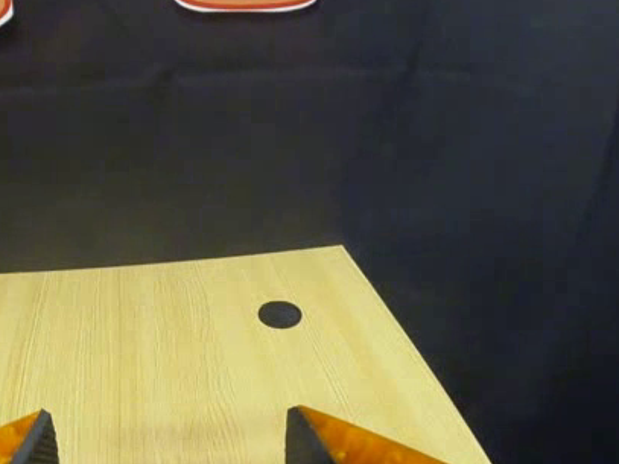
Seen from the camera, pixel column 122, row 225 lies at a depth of 605mm.
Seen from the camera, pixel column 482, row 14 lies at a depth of 567mm.
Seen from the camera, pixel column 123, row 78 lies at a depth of 471mm.
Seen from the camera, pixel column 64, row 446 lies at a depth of 391mm.
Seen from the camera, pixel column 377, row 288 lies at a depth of 863mm.
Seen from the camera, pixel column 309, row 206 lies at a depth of 693mm.
